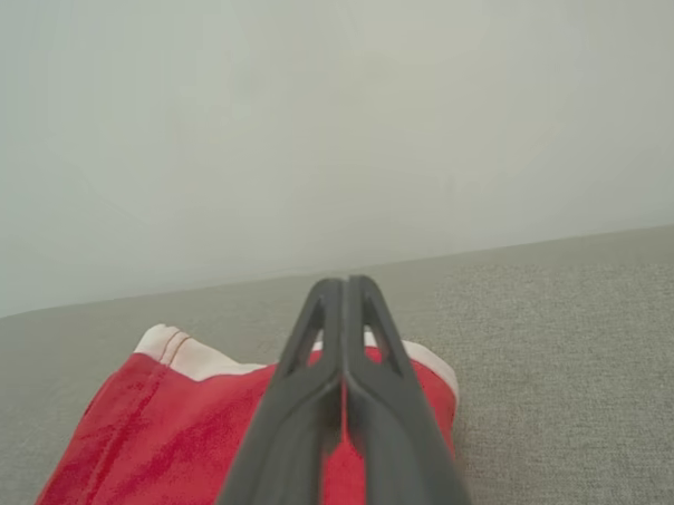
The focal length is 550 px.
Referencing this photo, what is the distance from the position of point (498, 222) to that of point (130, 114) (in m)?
0.42

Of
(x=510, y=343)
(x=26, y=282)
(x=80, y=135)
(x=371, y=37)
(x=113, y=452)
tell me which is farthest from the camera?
(x=26, y=282)

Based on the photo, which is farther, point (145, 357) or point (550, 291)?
point (550, 291)

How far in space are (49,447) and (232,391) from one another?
0.16 metres

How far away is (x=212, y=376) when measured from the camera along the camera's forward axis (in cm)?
24.3

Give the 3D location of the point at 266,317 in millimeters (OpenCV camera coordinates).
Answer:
(-52, 48, 405)

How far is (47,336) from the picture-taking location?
1.585 ft

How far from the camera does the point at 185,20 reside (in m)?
0.56

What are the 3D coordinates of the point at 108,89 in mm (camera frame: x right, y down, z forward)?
(-252, -180, 624)

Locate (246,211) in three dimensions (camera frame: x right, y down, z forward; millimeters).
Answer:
(-104, -47, 638)

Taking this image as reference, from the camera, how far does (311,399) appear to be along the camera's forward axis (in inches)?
3.10

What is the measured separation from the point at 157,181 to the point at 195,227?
0.07 metres

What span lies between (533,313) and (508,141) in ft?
0.84

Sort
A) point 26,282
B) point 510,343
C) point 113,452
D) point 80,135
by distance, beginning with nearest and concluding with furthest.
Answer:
1. point 113,452
2. point 510,343
3. point 80,135
4. point 26,282

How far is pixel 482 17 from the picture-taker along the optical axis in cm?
48.0

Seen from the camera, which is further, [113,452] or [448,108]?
[448,108]

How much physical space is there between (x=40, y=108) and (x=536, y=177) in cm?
56.6

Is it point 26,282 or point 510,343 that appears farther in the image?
point 26,282

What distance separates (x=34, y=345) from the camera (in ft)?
1.54

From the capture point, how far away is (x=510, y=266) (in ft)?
1.22

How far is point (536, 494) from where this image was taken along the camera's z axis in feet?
0.66

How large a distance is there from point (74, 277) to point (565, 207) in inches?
24.96

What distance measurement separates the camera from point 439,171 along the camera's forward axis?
550 mm
